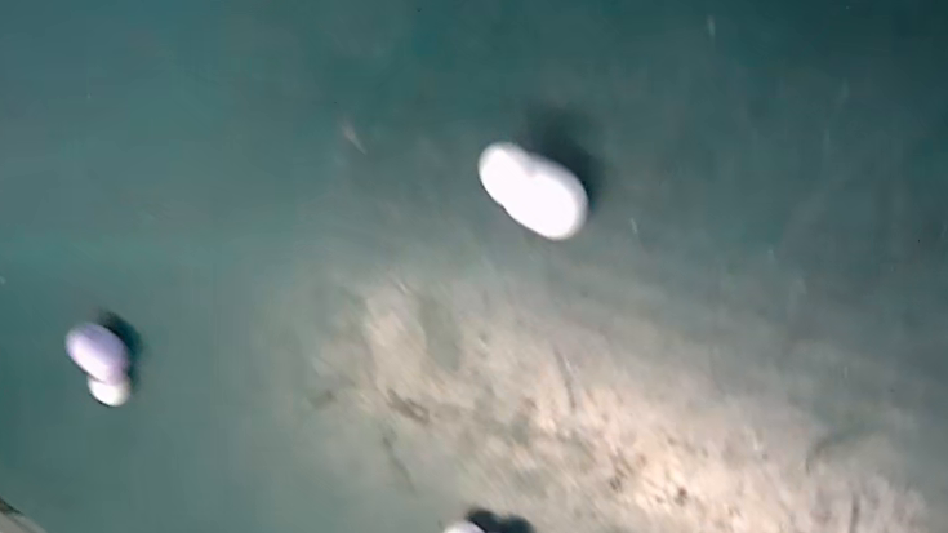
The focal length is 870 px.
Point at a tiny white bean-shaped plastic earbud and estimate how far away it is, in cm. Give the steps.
Pixel: (543, 196)
Endpoints: (479, 164), (586, 218)
Span in pixels = sqrt((586 - 479)^2 + (218 - 164)^2) = 120 px
Physical span: about 2.9 cm
Depth = focal length * physical span / span in pixels = 870 * 2.9 / 120 = 21.0 cm
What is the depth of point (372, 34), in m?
0.240
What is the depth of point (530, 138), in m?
0.222
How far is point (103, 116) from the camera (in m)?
0.302
